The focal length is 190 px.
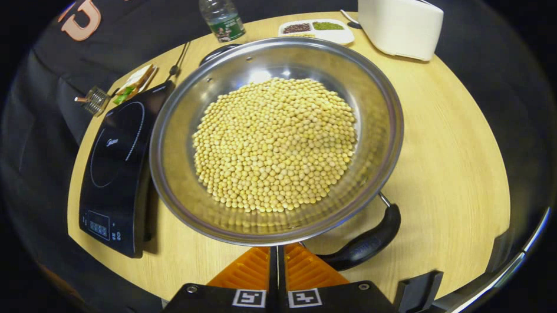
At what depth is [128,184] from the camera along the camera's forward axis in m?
0.213

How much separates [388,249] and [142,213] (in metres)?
0.305

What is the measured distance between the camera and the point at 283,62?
0.230 metres

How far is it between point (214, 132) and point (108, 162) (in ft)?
0.740

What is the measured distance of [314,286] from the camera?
73mm

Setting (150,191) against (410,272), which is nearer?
(410,272)

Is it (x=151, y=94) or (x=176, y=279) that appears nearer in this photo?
(x=176, y=279)

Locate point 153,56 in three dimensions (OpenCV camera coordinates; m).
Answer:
(-0.541, -0.522, 0.621)

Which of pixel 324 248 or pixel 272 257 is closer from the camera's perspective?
pixel 272 257

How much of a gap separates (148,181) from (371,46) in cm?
46.5

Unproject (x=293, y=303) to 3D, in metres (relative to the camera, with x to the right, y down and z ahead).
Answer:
(0.007, 0.065, 0.054)

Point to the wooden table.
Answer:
(444, 164)

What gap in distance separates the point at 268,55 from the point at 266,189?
0.192 m

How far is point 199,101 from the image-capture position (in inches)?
9.46

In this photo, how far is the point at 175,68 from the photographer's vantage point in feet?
1.231

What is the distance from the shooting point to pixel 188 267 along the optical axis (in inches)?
7.62

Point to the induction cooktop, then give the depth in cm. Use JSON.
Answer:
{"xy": [117, 167], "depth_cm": 23.4}

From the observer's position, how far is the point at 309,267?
0.300 feet

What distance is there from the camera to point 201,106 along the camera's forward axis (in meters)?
0.243
